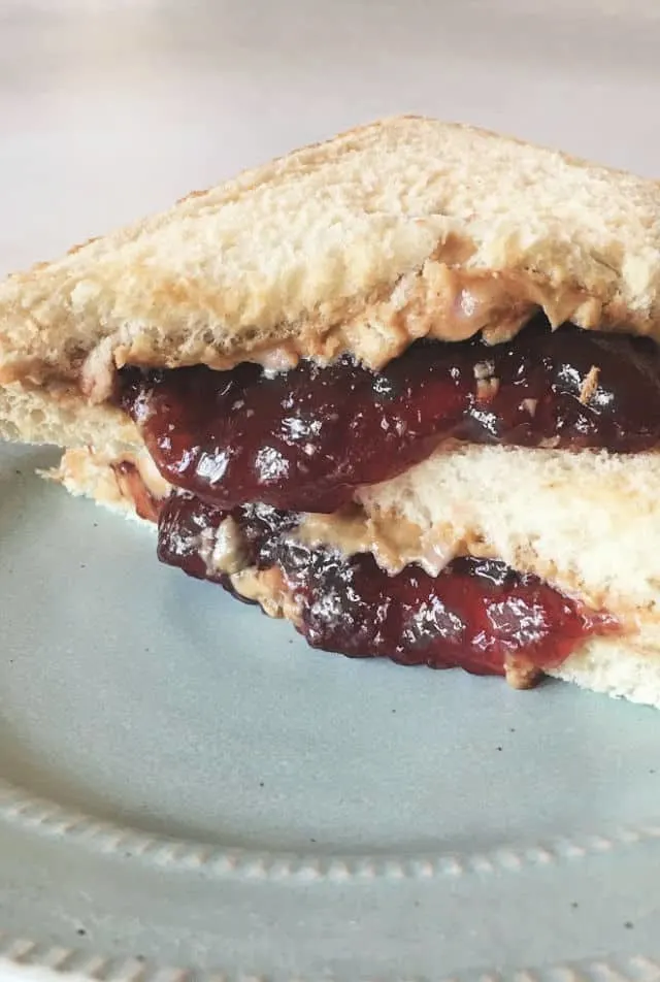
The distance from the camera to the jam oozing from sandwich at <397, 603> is 27cm.
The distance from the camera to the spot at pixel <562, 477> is 25cm.
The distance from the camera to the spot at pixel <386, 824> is 23cm.
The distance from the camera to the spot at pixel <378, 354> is 24cm.
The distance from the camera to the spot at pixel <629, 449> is 24cm.
